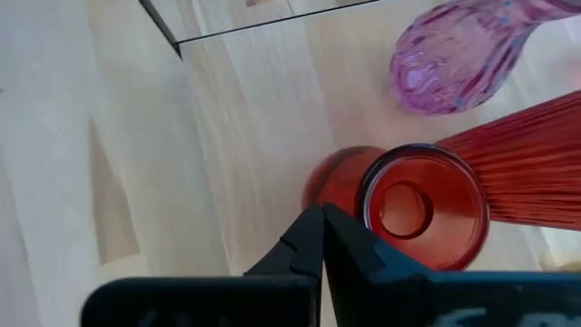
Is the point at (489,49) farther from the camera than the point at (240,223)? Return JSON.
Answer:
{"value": false}
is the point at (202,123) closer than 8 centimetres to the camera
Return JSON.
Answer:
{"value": false}
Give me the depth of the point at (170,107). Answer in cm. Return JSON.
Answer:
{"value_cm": 24.1}
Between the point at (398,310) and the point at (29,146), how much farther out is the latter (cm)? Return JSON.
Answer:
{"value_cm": 18.7}
